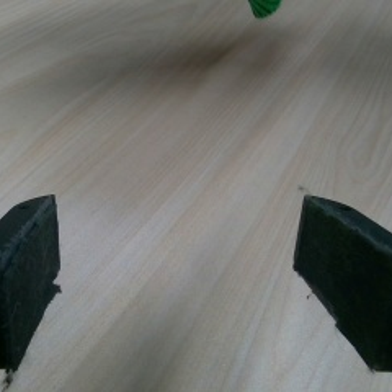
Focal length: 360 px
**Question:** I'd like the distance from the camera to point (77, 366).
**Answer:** 12.5 cm

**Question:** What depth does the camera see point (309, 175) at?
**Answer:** 20.8 cm

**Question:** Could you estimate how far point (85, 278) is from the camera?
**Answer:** 14.5 cm

